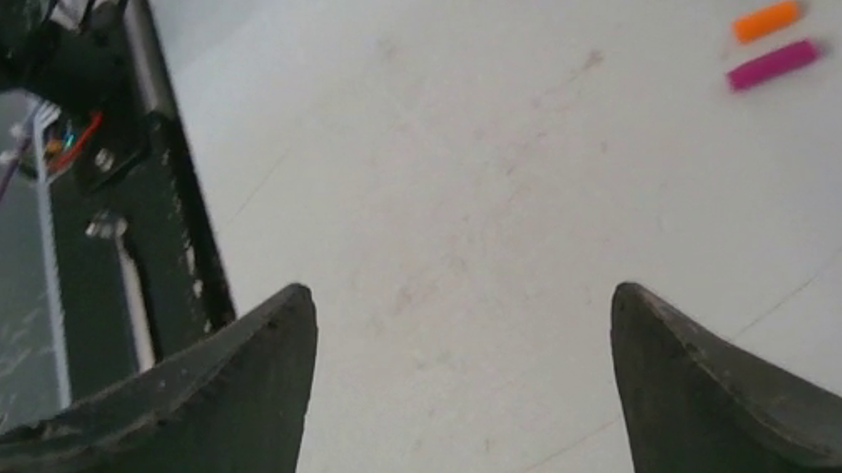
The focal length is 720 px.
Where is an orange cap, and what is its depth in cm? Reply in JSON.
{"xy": [779, 15], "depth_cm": 35.7}
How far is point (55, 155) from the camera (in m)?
0.596
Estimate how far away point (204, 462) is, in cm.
8.7
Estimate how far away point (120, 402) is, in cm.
8.7
